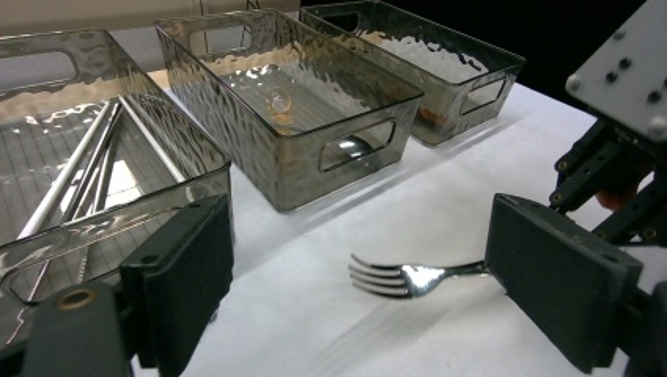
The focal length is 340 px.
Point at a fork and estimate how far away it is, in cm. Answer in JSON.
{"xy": [401, 281], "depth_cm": 24.0}
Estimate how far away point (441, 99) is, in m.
0.343
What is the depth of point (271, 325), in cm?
21.0
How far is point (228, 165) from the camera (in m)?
0.202
